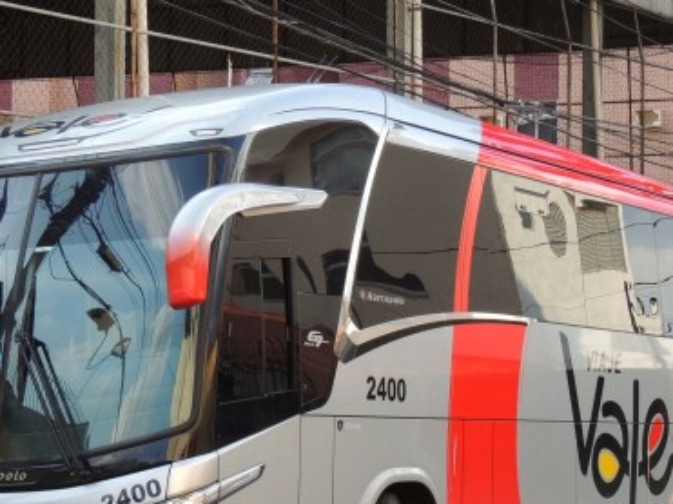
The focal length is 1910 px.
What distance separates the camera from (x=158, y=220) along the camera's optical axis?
10.4 m

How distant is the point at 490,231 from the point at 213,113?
2850 mm

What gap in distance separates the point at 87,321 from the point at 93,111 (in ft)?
5.95

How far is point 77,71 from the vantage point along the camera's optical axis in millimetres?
25378

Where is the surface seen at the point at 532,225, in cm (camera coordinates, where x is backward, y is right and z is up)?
(-1364, 140, 19)

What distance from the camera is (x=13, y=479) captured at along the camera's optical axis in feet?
32.9

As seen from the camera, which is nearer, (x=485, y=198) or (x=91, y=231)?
(x=91, y=231)

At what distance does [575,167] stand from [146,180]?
16.7 feet

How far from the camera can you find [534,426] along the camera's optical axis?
13.5 metres

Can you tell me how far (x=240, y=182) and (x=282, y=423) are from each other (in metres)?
1.36

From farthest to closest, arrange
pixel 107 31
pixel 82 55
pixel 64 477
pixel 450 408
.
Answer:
pixel 82 55 → pixel 107 31 → pixel 450 408 → pixel 64 477

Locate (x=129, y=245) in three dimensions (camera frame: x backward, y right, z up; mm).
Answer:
(-10367, -1122, 34)

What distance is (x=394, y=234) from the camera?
1171cm

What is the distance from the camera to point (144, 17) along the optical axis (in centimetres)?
1824

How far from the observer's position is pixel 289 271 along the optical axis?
10725 millimetres

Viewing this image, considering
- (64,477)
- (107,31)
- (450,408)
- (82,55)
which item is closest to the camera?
(64,477)

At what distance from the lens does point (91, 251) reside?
34.3 ft

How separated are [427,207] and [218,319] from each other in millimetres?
2418

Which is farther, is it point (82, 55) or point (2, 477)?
point (82, 55)

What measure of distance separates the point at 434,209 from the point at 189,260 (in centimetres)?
356

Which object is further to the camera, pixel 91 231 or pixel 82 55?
pixel 82 55

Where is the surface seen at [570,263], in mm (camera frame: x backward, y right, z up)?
(-14149, 1739, -87)

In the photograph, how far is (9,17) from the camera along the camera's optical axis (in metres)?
25.9
